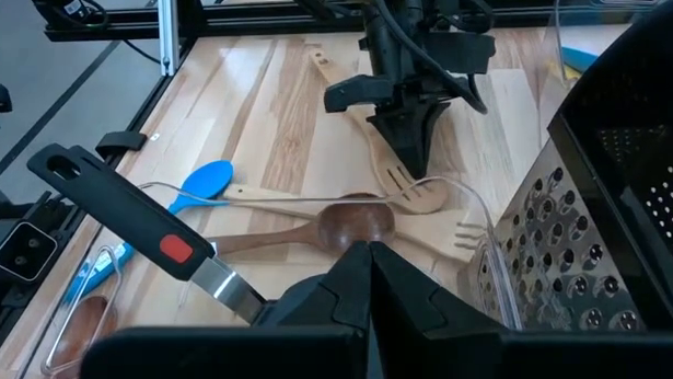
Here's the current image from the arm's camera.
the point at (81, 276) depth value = 12.8 inches
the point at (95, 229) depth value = 14.4 inches
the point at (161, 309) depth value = 12.1 inches
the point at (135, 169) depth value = 16.4 inches
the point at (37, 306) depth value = 12.5 inches
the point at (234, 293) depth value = 9.8 inches
